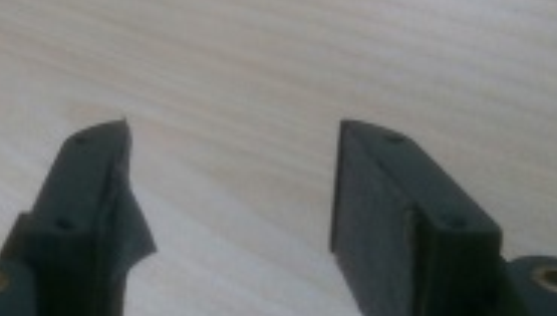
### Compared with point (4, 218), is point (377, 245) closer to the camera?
Yes.

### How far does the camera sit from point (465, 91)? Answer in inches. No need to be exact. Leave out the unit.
8

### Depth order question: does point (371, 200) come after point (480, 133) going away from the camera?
No.

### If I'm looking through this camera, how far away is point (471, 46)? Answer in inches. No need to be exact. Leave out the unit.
8

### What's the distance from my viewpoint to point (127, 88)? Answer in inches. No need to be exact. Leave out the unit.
8

